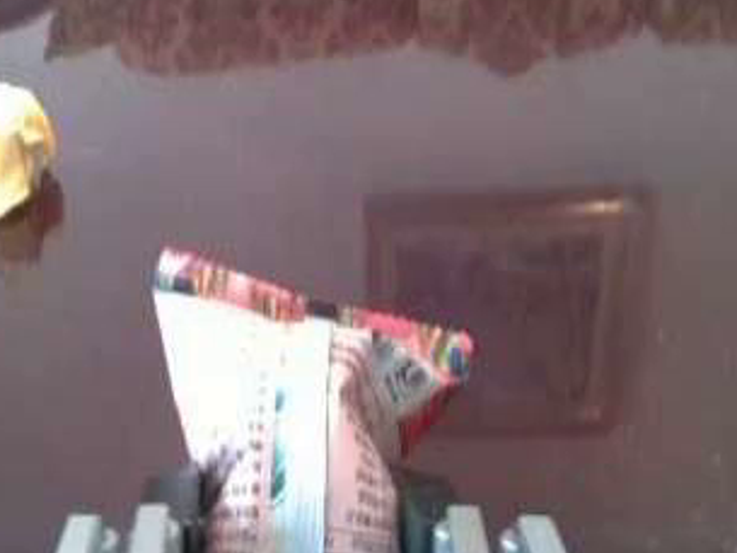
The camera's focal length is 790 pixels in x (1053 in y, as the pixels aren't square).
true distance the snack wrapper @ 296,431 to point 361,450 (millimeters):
16
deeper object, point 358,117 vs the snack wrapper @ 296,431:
point 358,117
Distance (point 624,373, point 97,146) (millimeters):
302
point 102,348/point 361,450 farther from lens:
point 102,348
